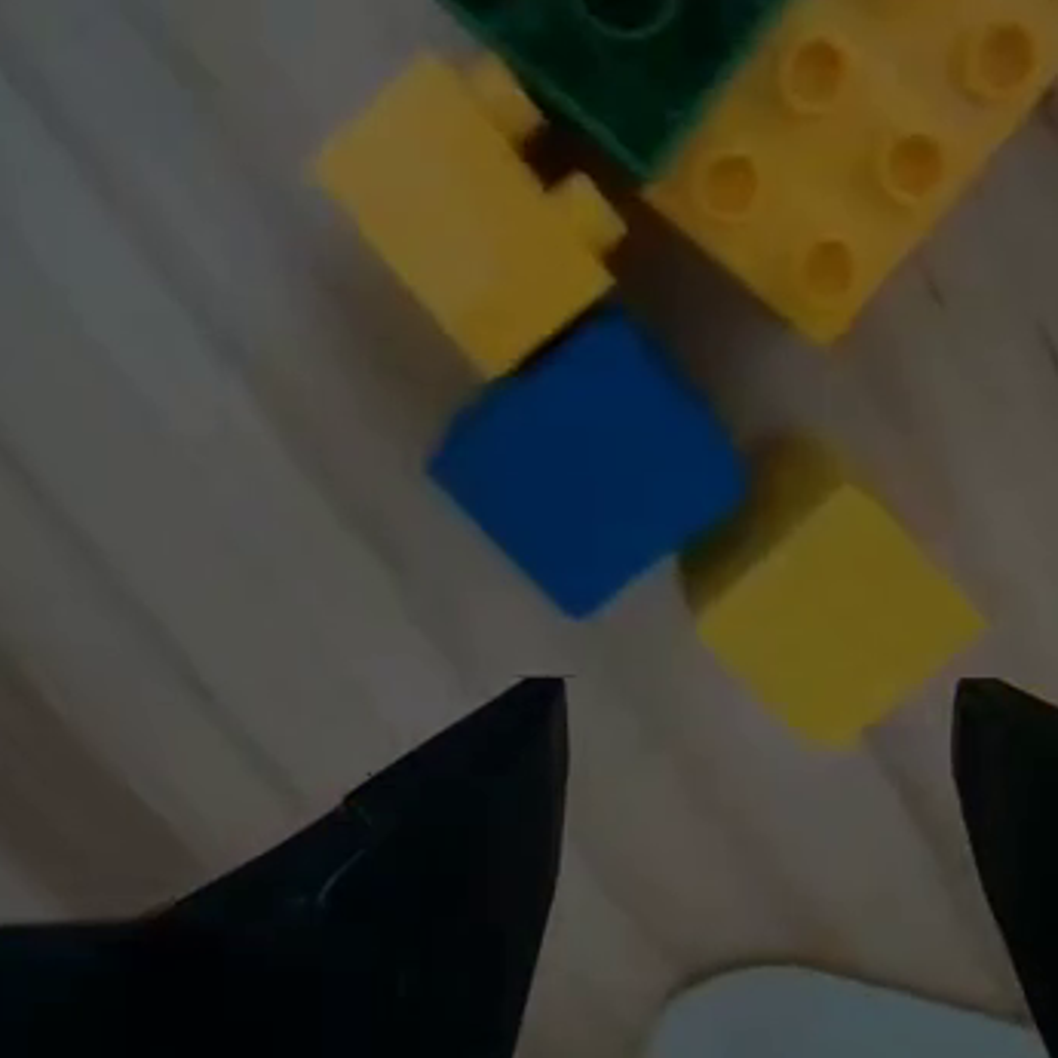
breadth of the blue cube at <587, 461> = 0.032 m
distance the yellow block at <893, 81> to the blue cube at <587, 461> = 0.058 m
